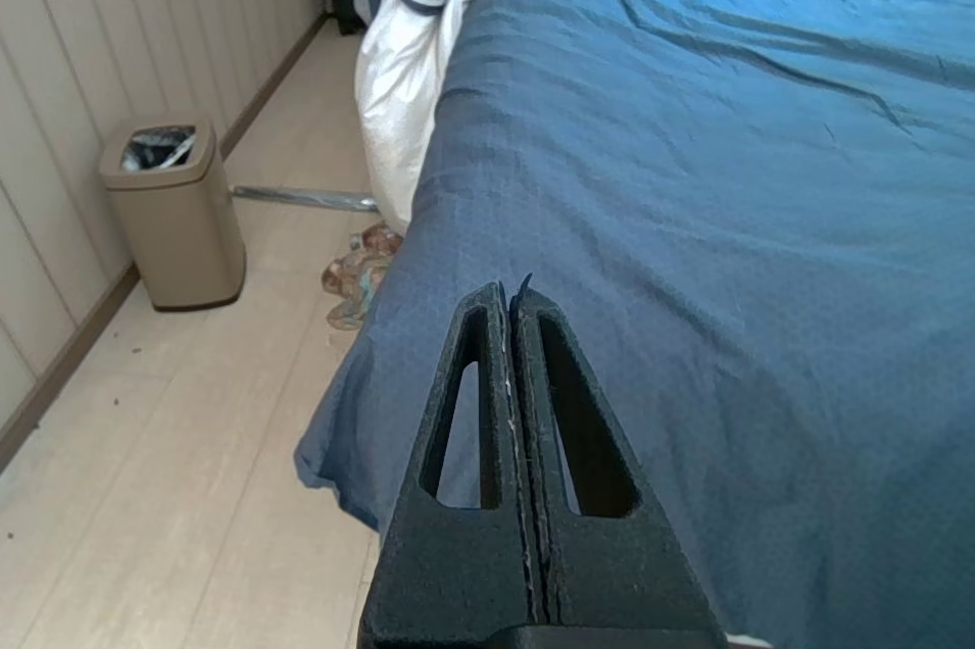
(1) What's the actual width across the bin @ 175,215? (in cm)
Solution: around 20.2 cm
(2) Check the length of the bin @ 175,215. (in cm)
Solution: around 37.6 cm
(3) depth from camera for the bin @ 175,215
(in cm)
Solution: around 118.0 cm
